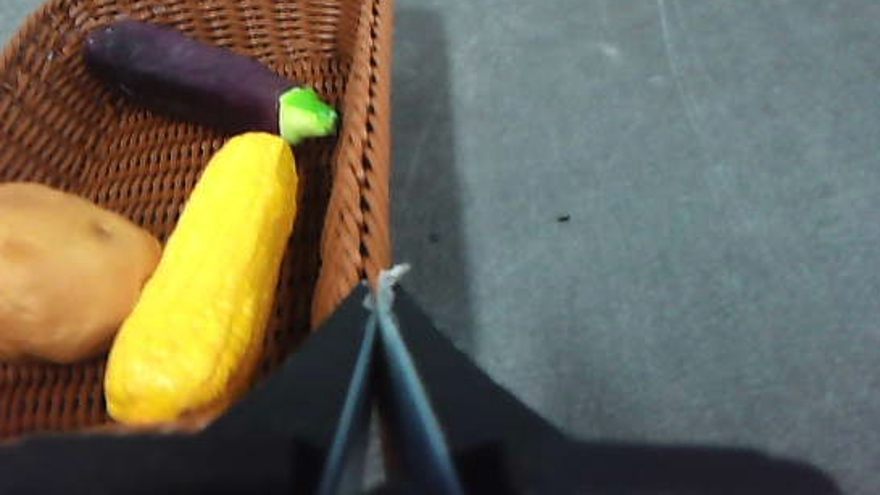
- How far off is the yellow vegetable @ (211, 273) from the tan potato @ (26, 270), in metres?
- 0.058 m
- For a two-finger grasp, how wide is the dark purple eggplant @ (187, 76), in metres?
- 0.039 m
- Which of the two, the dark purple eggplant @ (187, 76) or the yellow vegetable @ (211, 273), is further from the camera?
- The dark purple eggplant
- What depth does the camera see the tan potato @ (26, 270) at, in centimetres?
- 23.0 cm
